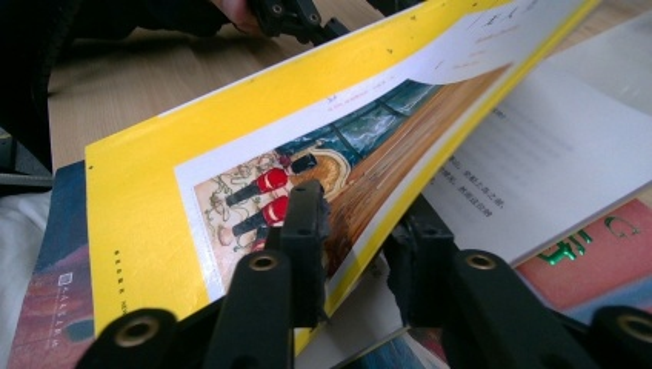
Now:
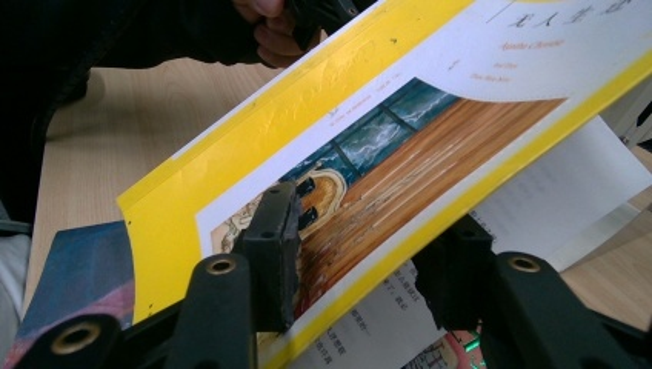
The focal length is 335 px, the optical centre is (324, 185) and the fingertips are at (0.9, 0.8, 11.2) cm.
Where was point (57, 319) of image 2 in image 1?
[70, 254]
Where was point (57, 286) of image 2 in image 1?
[66, 222]
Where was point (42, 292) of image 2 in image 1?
[52, 228]
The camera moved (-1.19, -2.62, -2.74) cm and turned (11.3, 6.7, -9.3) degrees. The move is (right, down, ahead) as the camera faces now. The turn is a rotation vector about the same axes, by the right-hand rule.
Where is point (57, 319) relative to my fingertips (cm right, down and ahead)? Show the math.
Same point in image 1: (70, 254)
Lens distortion: small
Corrected for the turn = (70, 254) rotated by (-11.3, -6.7, 9.3) degrees = (-30, 284)
Parallax in x = -30 - 57 = -87 px
Pixels from centre = -30 - 324 = -354 px
Depth = (focal length * move right - pixels from centre * move ahead) / parallax = (335 * (-1.19) - (-354) * (-2.74)) / (-87) = (-398.65 - 969.96) / (-87) = -1368.61 / (-87) = 15.7 cm
Right of the camera ~ -12.7 cm
Down from the camera ~ 6.3 cm
Offset = (right, down, depth) - fingertips = (-12.7, 6.3, 15.7) - (0.9, 0.8, 11.2) = (-13.6, 5.5, 4.5) cm
Between the fingers? no
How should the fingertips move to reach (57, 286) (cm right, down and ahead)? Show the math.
Same point in image 1: (66, 222)
Lens distortion: small
Corrected for the turn = (66, 222) rotated by (-11.3, -6.7, 9.3) degrees = (-22, 246)
Parallax in x = -22 - 57 = -79 px
Pixels from centre = -22 - 324 = -346 px
Depth = (focal length * move right - pixels from centre * move ahead) / parallax = (335 * (-1.19) - (-346) * (-2.74)) / (-79) = (-398.65 - 948.04) / (-79) = -1346.69 / (-79) = 17.0 cm
Right of the camera ~ -13.7 cm
Down from the camera ~ 5.2 cm
Offset = (right, down, depth) - fingertips = (-13.7, 5.2, 17.0) - (0.9, 0.8, 11.2) = (-14.6, 4.4, 5.8) cm
Between the fingers? no
